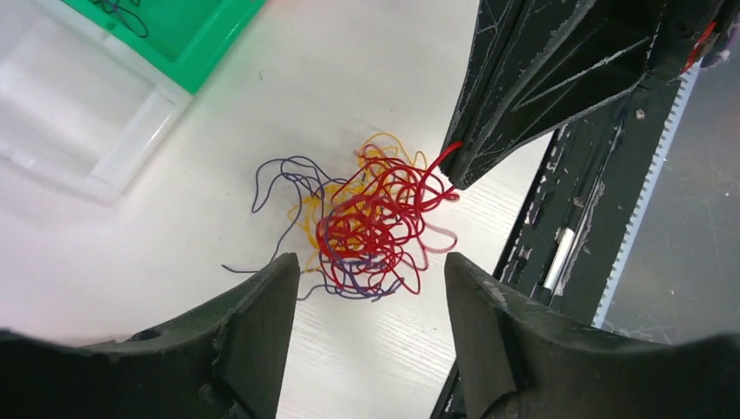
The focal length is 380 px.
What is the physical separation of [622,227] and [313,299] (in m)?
0.347

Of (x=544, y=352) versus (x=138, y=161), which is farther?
(x=138, y=161)

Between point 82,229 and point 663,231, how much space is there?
1.999 ft

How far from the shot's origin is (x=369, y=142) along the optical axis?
1.281ft

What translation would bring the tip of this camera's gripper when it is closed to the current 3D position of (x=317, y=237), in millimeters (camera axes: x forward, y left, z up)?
(224, 56, -8)

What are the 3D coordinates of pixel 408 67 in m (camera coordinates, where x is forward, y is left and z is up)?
(0.400, -0.034, 0.152)

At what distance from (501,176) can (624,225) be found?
15.2 cm

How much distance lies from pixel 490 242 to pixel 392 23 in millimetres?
256

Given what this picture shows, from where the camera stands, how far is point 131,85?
14.38 inches

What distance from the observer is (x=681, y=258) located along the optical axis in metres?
0.425

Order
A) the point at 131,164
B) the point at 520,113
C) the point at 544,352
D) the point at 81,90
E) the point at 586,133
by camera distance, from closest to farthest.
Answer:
the point at 544,352
the point at 520,113
the point at 131,164
the point at 81,90
the point at 586,133

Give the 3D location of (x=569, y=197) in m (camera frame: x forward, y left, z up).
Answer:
(0.414, -0.213, 0.014)

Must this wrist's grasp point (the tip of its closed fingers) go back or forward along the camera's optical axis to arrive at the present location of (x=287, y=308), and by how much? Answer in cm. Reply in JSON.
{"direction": "back", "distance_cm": 2.3}

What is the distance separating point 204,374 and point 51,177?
1.070 feet

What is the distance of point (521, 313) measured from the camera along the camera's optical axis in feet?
0.279

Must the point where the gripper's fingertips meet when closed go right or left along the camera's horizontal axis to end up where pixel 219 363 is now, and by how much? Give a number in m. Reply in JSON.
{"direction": "left", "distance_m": 0.029}

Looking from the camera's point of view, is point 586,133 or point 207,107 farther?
point 586,133

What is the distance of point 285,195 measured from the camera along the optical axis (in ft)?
1.240

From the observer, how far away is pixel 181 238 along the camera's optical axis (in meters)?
0.364

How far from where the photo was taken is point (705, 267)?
1.406ft

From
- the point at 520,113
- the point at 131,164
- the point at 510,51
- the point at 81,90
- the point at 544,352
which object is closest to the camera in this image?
the point at 544,352

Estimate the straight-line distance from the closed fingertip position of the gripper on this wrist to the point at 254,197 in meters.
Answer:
0.256

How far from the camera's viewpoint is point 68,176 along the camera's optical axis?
30.2 centimetres

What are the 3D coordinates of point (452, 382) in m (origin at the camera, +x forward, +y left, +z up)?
(0.391, -0.079, -0.179)

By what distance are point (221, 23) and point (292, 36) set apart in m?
0.074

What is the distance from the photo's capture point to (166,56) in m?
0.366

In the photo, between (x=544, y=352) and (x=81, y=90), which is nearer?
(x=544, y=352)
